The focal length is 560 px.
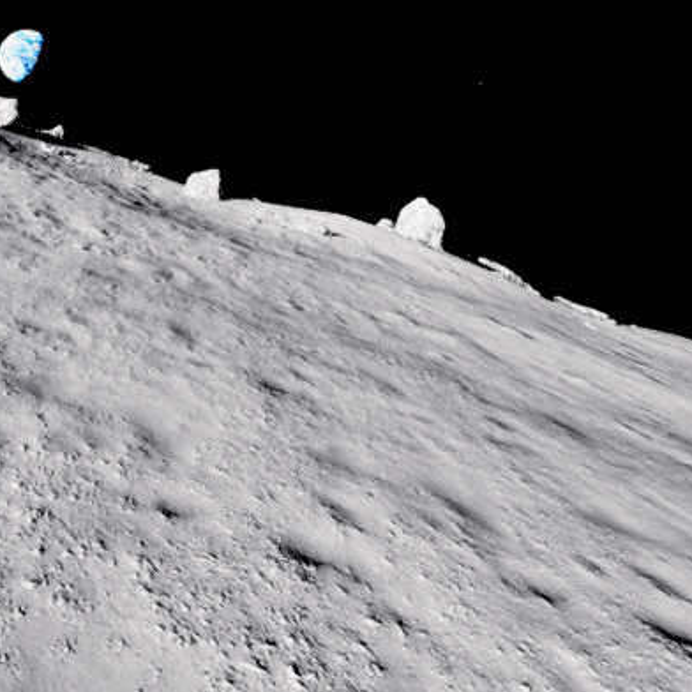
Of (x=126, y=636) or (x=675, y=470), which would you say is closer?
(x=126, y=636)

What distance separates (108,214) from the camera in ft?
65.4

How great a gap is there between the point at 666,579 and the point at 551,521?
1353 millimetres

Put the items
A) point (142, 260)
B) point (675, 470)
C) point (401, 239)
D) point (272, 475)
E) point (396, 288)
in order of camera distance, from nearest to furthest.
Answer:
point (272, 475), point (675, 470), point (142, 260), point (396, 288), point (401, 239)

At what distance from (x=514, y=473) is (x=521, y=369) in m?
7.61

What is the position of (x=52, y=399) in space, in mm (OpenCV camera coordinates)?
(-3684, 673, 6685)

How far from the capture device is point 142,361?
8764mm

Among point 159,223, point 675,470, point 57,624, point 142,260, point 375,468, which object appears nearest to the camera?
point 57,624

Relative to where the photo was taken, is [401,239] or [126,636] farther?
[401,239]

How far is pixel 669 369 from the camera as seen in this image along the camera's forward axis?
2777cm

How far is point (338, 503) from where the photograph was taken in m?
6.90

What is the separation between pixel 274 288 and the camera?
16832 mm

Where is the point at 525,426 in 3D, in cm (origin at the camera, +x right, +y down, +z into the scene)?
(344, 152, 1206)

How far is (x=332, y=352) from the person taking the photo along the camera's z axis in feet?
41.6

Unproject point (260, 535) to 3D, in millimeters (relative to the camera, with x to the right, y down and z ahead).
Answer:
(-891, 1880, 5784)

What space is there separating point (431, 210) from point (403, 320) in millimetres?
22591

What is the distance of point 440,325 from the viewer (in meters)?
19.3

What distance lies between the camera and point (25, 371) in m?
7.09

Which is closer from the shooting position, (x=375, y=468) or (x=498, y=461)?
(x=375, y=468)

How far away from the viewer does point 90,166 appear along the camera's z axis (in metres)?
35.9

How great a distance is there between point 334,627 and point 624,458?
29.3 ft

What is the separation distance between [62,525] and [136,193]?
31148mm

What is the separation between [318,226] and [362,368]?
22.0 meters
